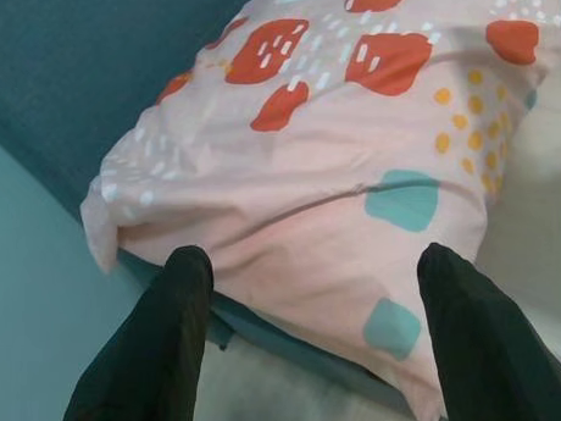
Between the surface at 235,50 and the surface at 166,204, the greater distance from the camera belongs to the surface at 235,50.
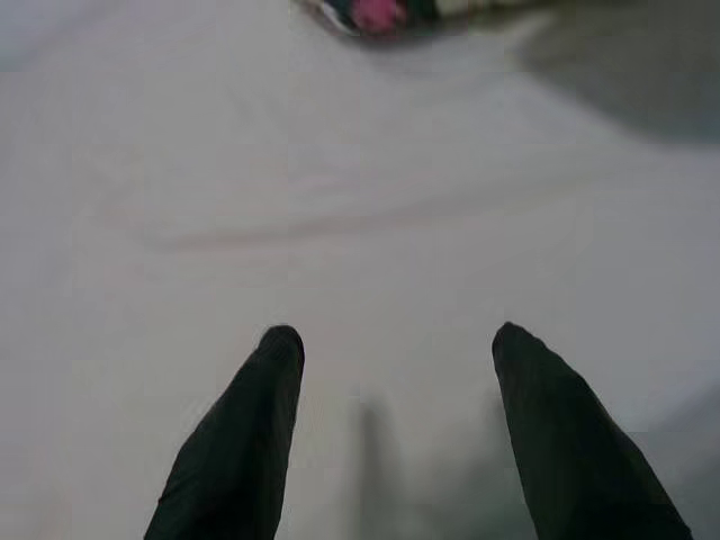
Between the surface at 251,97 and the surface at 487,137, the greater distance from the camera belongs to the surface at 251,97.
